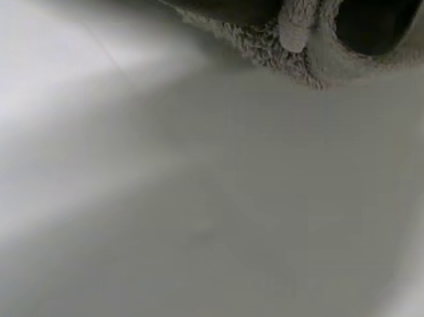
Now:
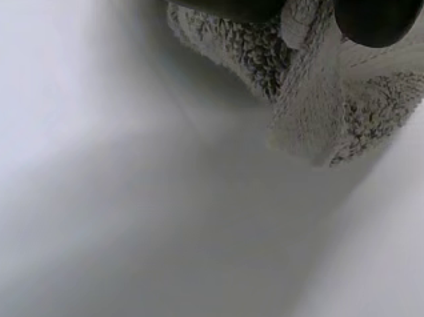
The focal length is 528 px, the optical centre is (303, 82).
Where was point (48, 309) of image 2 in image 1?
out of view
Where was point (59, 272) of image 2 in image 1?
out of view
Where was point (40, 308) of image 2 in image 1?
out of view
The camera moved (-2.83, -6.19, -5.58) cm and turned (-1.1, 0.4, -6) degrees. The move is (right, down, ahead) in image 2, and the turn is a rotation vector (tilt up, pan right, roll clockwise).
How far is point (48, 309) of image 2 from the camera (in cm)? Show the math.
Match in image 1: out of view, so can't triangulate
Depth: about 14.4 cm
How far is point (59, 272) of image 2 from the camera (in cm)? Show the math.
Match in image 1: out of view, so can't triangulate
Depth: about 15.1 cm
